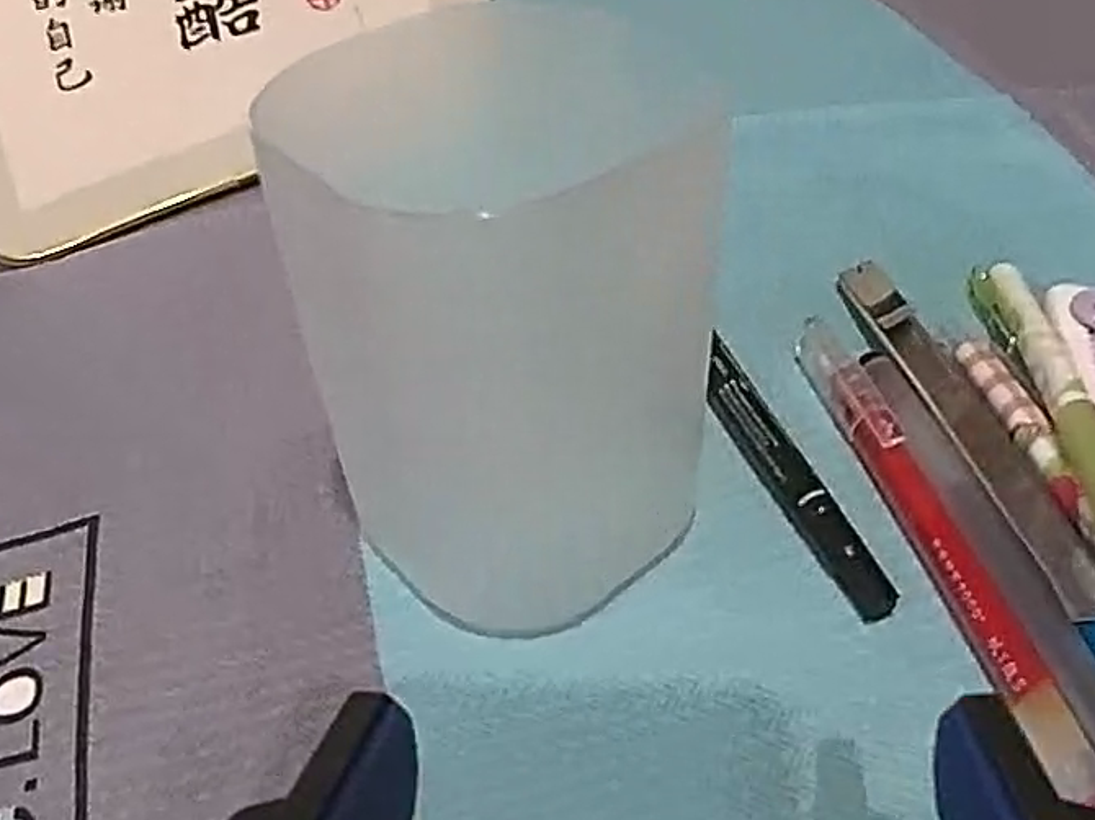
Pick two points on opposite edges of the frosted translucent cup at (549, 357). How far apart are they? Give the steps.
Physical size ≈ 11.3 cm
Edge pixels: (457, 8), (612, 594)
Apparent size = √((612 − 457)² + (594 − 8)²) = 606 px
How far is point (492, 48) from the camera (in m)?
0.161
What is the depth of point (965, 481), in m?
0.214
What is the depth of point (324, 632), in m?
0.187
